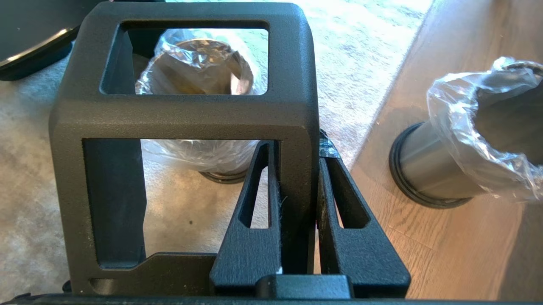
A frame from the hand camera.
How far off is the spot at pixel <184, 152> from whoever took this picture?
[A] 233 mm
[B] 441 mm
[B]
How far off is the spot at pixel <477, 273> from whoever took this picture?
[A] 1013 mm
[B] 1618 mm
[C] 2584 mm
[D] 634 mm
[D]
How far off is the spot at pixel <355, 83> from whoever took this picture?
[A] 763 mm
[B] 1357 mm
[A]
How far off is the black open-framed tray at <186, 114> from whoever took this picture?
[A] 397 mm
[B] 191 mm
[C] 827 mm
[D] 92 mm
[D]
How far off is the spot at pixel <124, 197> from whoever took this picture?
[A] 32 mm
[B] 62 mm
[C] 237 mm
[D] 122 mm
[D]
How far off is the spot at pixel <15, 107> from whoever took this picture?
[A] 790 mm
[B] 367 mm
[A]
